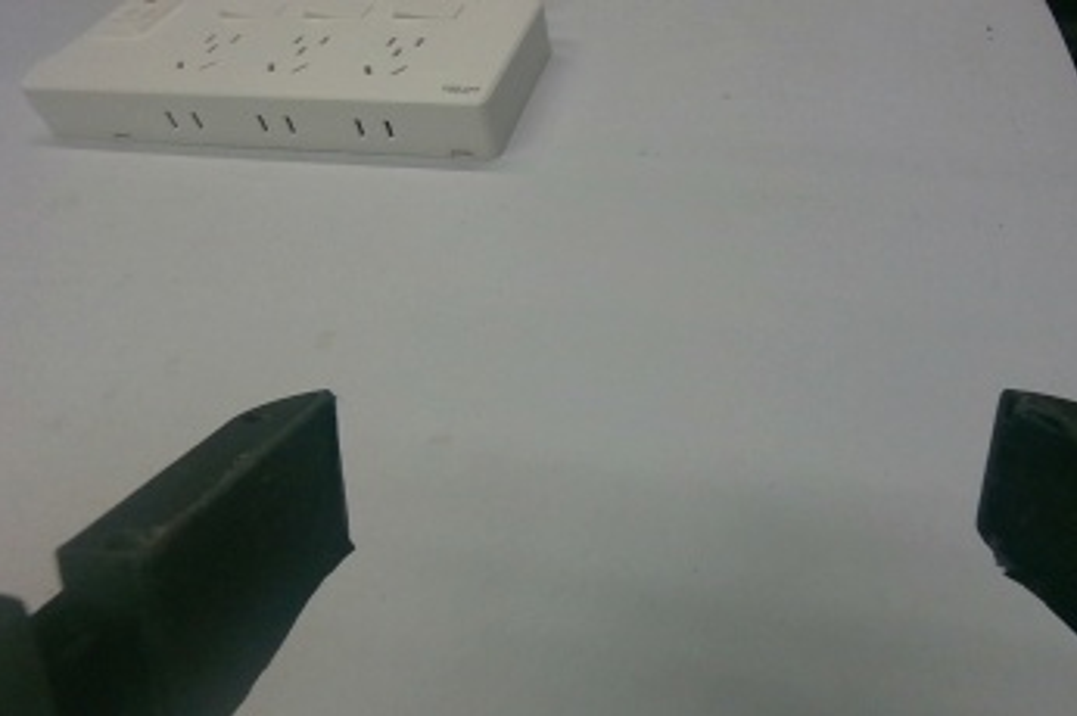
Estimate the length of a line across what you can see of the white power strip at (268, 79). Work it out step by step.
Physical size ≈ 22.0 cm
Endpoints: (26, 79), (533, 79)
Size in pixels = 533 − 26 = 507 px
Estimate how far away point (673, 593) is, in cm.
15.6
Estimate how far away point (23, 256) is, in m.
0.253
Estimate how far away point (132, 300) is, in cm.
23.2
